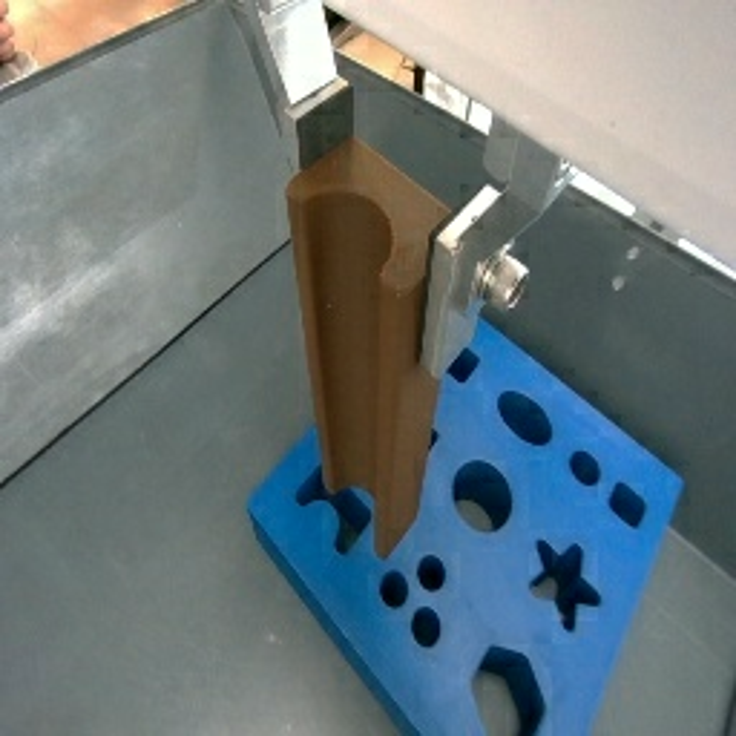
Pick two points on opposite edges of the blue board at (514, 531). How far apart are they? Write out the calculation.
Physical span ≈ 24.5 cm
Edges: (350, 656), (633, 441)
Span in pixels = √((633 - 350)² + (656 - 441)²) = 355 px
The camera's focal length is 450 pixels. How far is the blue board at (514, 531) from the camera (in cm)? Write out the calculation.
Depth = focal length · physical span / span in pixels = 450 · 24.5 / 355 = 31.1 cm
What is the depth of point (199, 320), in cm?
46.5
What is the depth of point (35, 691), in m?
0.30
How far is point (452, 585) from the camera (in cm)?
29.2
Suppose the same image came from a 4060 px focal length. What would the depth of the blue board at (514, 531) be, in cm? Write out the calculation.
Depth = focal length · physical span / span in pixels = 4060 · 24.5 / 355 = 280.2 cm
